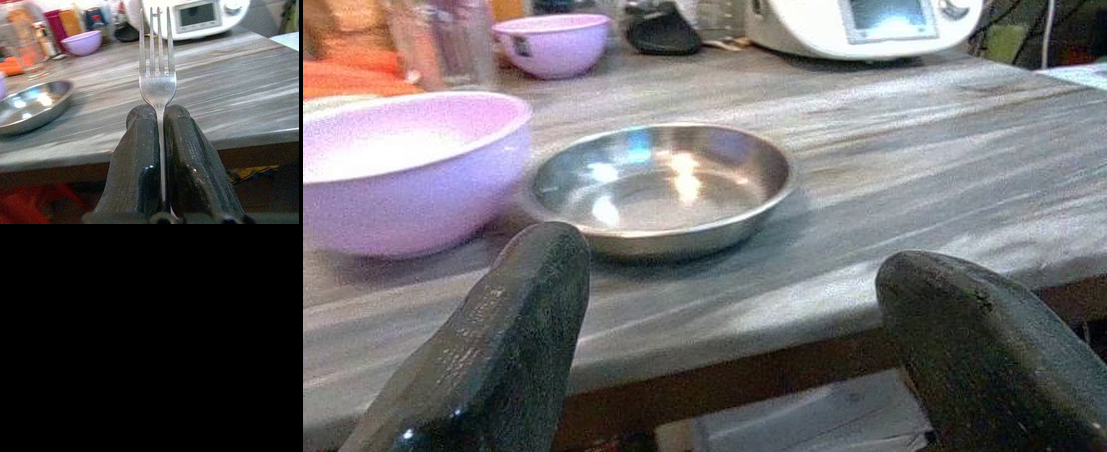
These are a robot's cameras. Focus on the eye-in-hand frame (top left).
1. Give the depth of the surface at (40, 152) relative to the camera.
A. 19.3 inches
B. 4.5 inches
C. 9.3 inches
C
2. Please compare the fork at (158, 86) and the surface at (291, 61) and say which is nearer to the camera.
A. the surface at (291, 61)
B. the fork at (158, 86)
B
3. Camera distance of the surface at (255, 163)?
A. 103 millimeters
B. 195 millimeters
B
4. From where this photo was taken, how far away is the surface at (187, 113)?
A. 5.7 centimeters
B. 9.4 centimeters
B
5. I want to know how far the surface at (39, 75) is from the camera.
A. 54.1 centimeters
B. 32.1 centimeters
A
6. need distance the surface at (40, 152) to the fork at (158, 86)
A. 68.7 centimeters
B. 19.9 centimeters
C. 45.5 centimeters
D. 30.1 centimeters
B
